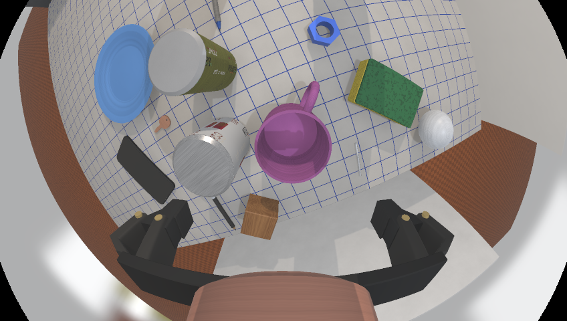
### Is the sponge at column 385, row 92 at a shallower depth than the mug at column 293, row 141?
Yes

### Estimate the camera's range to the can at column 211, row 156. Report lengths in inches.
7.0 in

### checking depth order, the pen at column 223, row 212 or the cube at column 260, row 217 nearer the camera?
The cube

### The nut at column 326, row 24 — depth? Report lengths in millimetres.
208 mm

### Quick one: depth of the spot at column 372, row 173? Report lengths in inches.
12.1 in

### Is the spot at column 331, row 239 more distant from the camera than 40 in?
No

